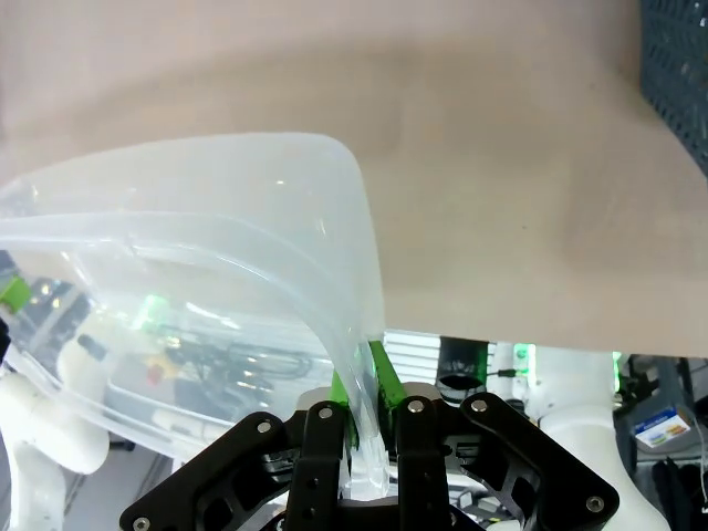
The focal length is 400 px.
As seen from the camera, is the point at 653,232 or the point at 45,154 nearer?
the point at 653,232

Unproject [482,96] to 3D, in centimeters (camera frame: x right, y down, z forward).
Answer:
(8.8, -12.2, 24.9)

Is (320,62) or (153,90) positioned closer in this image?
(320,62)

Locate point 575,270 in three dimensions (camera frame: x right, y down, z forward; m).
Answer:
(0.200, -0.003, 0.325)

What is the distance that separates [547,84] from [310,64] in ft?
0.55

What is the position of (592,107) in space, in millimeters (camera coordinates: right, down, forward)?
(167, -116, 230)

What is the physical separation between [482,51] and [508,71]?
2.2cm

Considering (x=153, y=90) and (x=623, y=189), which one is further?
(x=153, y=90)

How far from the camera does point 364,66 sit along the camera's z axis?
0.25 metres

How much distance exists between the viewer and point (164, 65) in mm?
279

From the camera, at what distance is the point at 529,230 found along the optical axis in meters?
0.31

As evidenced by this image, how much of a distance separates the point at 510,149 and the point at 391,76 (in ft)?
0.33

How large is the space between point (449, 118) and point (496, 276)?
153 mm

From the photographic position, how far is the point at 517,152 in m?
0.27

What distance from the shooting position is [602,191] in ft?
0.89

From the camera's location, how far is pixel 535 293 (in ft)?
1.16

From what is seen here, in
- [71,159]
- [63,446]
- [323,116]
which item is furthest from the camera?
[63,446]

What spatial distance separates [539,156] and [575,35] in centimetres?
9.5

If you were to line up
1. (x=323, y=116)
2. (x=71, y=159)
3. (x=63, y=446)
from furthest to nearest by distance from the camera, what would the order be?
(x=63, y=446), (x=71, y=159), (x=323, y=116)

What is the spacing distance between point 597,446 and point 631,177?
0.33 m

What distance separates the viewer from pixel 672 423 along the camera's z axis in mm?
1107

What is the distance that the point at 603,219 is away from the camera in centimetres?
28.4

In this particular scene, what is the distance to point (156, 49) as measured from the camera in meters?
0.27
